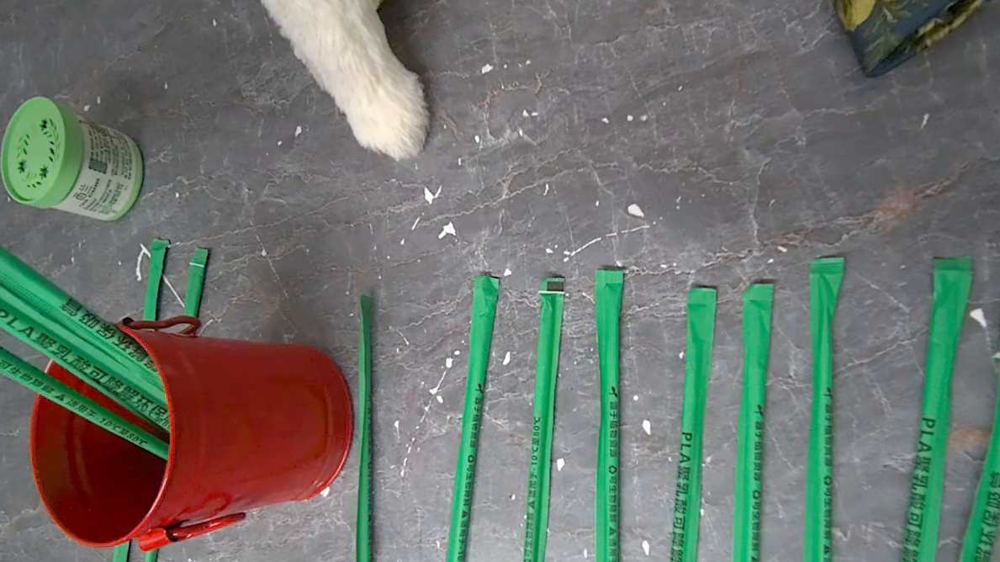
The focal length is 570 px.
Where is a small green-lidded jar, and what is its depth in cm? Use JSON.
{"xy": [69, 165], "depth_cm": 36.9}
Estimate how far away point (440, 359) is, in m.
0.33
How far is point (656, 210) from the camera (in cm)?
29.1
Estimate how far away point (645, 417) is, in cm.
28.8
